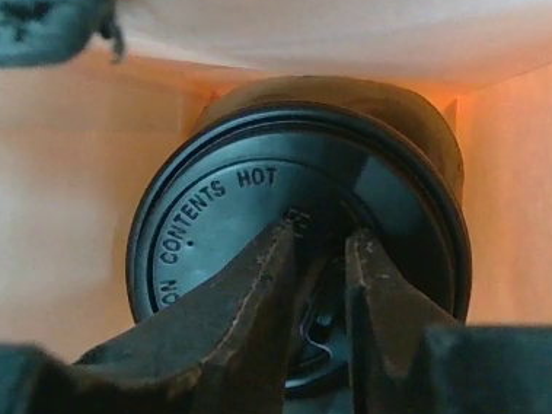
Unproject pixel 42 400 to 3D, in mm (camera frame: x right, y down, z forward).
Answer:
(-15, 13, 44)

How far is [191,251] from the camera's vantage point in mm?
163

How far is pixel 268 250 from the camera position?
12.6cm

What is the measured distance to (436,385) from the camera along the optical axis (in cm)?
3.5

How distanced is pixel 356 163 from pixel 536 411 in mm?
125

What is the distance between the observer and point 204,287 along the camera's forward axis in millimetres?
105

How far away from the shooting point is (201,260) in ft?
0.534

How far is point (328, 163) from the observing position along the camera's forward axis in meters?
0.155

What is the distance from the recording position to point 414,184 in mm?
155

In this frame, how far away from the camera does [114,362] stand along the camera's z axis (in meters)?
0.076

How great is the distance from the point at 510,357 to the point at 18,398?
0.030m

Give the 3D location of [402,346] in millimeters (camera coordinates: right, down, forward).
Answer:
(16, 17, 77)

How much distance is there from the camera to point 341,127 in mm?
154

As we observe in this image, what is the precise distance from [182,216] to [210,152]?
0.018m

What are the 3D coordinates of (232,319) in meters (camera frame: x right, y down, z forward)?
(-0.006, 0.016, 0.092)
